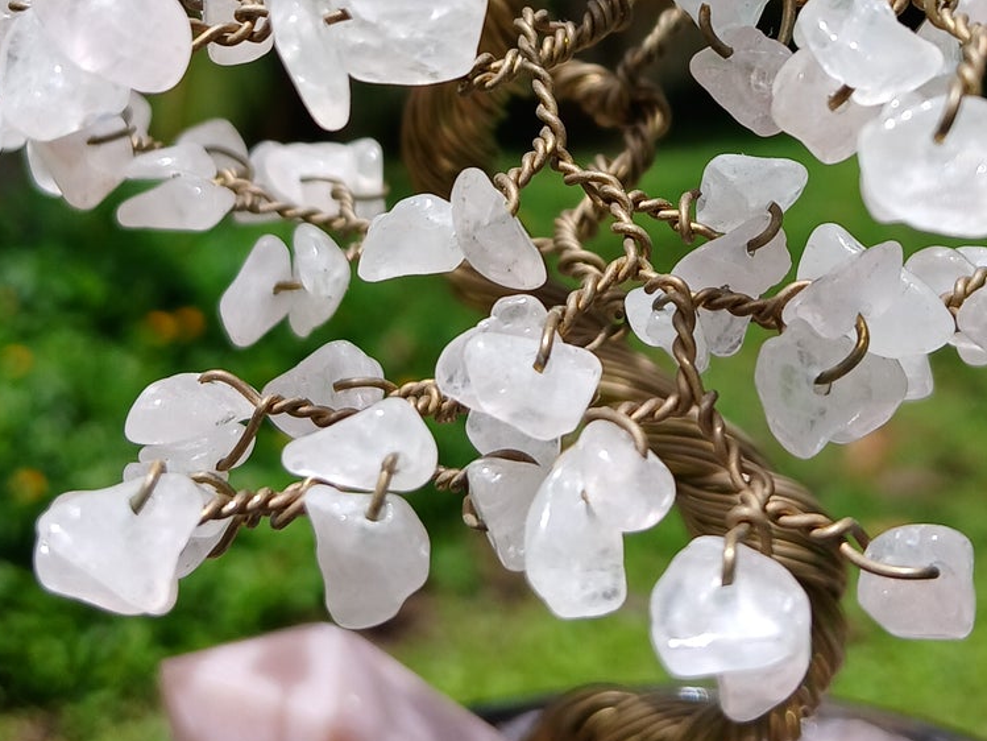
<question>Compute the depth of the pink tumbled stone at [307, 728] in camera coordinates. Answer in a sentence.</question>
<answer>Relative to the camera, the pink tumbled stone at [307, 728] sits at a depth of 24.4cm.</answer>
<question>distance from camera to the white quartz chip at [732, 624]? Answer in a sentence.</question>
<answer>Looking through the camera, the white quartz chip at [732, 624] is about 17.6cm away.</answer>
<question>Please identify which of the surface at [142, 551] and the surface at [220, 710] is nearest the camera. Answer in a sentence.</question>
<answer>Weighing the surface at [142, 551] against the surface at [220, 710] for camera distance, the nearer is the surface at [142, 551].</answer>
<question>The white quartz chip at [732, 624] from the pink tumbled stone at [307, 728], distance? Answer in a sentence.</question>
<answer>The segment joining the white quartz chip at [732, 624] and the pink tumbled stone at [307, 728] has a length of 8.1cm.</answer>
